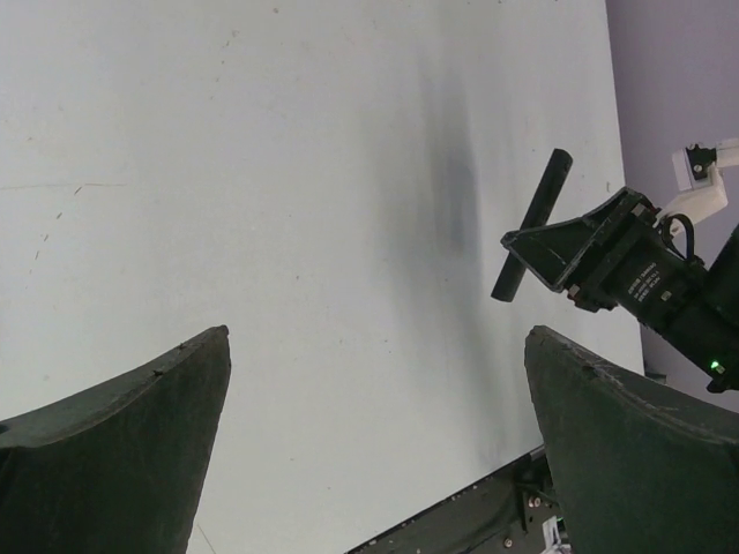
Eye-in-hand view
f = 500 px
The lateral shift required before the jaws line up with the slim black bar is 16.2 cm right.
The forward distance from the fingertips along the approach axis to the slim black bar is 28.8 cm.
